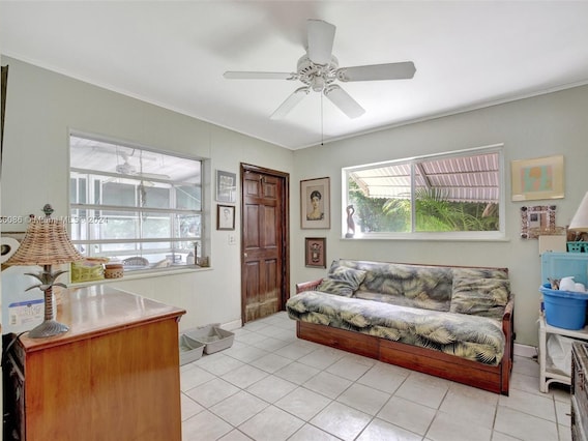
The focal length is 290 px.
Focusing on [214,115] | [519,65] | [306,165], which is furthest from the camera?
[306,165]

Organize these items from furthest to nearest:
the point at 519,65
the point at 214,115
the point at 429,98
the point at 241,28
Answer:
the point at 214,115
the point at 429,98
the point at 519,65
the point at 241,28

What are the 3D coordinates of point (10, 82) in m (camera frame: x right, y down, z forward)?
(-2.06, -1.01, 2.19)

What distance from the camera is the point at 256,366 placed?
2.66 m

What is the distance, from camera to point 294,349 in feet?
9.93

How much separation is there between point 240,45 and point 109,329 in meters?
1.90

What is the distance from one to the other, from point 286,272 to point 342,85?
9.46ft

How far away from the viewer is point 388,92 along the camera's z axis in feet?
8.86

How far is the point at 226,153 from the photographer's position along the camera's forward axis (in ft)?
12.1

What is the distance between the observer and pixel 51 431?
1118 mm

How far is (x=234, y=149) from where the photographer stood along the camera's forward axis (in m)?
3.78

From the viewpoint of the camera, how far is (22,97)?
2.24 meters

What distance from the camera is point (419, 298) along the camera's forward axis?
3.07 m

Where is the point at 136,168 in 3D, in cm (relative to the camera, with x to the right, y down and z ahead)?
(-160, -53, 300)

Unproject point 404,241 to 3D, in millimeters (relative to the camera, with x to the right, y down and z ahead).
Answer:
(1367, 262, 3487)

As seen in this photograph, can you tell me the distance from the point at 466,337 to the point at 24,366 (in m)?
2.55

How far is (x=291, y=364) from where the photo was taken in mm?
2685

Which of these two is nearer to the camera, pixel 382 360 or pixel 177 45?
pixel 177 45

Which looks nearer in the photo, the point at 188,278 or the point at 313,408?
the point at 313,408

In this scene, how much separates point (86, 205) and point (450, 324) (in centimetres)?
330

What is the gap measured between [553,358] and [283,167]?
3.73m

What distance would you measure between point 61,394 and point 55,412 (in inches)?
2.4

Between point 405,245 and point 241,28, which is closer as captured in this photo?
point 241,28
